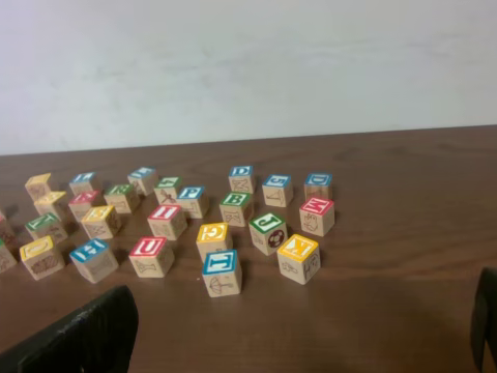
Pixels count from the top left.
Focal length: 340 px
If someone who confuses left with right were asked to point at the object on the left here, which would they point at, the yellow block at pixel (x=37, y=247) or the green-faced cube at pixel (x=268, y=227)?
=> the green-faced cube
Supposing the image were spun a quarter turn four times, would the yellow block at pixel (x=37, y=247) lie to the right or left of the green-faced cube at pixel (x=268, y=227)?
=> left
